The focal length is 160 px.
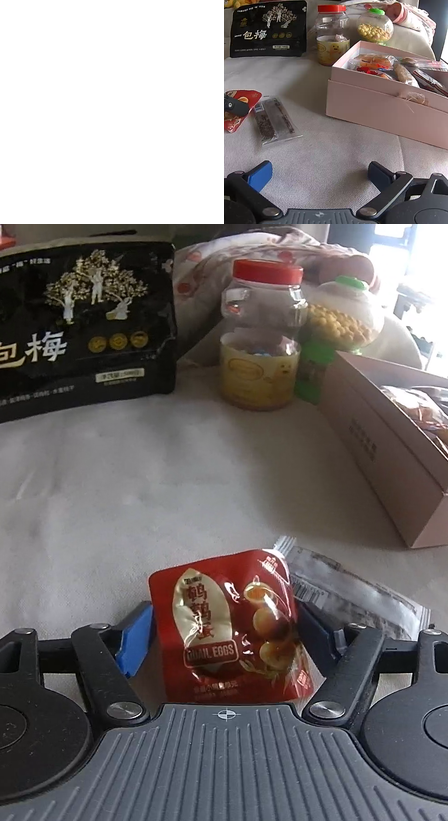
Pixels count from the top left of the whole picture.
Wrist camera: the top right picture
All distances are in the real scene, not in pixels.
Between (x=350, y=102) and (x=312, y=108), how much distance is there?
6.3cm

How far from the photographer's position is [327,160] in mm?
161

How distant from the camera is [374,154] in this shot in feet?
0.56

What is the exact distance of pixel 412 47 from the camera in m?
0.38

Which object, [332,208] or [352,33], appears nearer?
[332,208]

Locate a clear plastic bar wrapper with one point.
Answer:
(276, 121)

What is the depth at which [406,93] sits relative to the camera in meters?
0.17

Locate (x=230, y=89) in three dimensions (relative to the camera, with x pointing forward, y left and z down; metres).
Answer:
(0.262, 0.197, -0.047)

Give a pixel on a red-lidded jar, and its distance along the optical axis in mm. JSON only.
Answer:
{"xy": [332, 35], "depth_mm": 351}

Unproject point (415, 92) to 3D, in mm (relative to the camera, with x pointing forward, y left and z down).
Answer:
(161, -85, -21)

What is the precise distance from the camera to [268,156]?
157 millimetres

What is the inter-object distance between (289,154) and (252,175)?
0.245 feet

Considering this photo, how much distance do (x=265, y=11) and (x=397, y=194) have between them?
0.50m

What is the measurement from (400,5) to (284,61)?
1.115ft

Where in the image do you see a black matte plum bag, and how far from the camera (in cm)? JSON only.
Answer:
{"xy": [269, 30], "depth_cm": 39.1}

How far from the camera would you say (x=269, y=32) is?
0.39 metres

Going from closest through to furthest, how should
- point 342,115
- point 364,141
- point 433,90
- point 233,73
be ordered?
point 364,141
point 342,115
point 433,90
point 233,73

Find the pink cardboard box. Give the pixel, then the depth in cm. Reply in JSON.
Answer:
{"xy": [395, 112], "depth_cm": 18.1}

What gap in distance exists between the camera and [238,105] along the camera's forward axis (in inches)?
6.78

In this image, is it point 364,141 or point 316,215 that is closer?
point 316,215

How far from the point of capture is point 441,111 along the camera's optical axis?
0.16 meters
